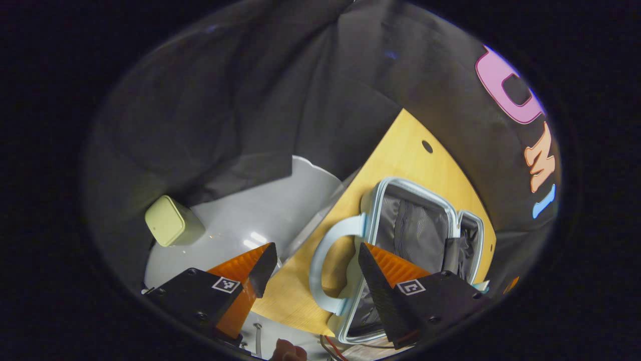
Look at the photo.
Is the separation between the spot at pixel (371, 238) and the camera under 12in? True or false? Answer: true
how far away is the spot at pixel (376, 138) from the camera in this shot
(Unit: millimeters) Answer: about 668mm
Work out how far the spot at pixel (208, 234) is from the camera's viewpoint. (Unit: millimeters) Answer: about 720mm
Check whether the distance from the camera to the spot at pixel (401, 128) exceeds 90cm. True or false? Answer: false
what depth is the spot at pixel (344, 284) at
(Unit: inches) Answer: about 7.0in
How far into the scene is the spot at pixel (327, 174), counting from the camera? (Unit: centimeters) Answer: about 112.3cm
